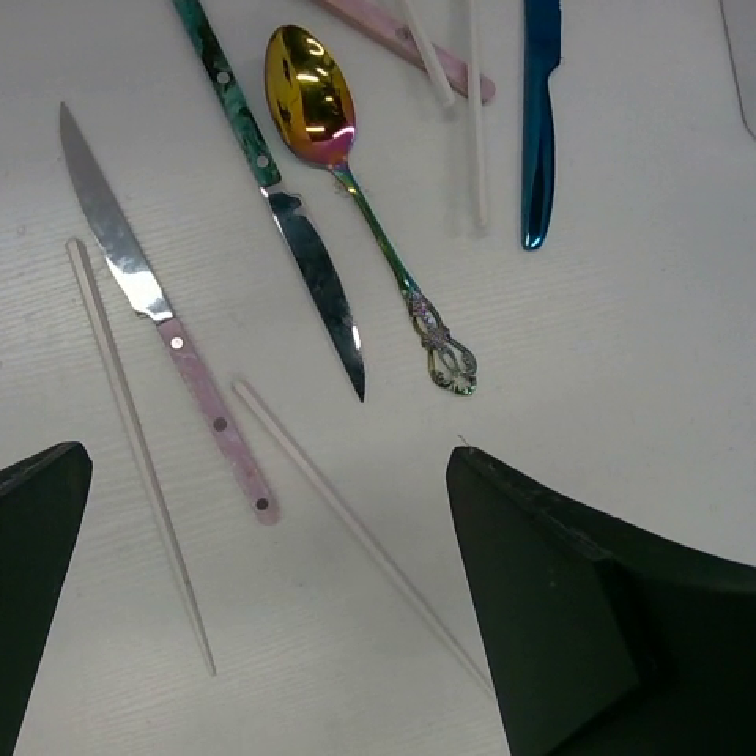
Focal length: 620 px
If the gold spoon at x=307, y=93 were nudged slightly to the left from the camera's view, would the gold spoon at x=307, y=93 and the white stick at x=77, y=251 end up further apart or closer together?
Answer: closer together
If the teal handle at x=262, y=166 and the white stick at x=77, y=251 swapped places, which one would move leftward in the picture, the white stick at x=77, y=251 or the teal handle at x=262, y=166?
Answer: the teal handle
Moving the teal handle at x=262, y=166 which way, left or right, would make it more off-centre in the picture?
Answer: left
